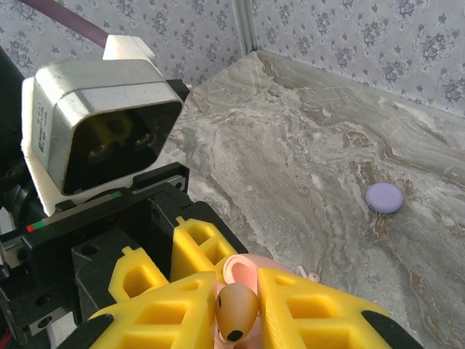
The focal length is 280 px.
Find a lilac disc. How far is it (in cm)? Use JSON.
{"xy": [383, 198], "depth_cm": 41.2}
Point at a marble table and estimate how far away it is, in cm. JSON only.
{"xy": [305, 138], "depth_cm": 54.8}
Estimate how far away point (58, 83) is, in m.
0.078
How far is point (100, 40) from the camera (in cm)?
12.6
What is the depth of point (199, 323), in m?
0.061
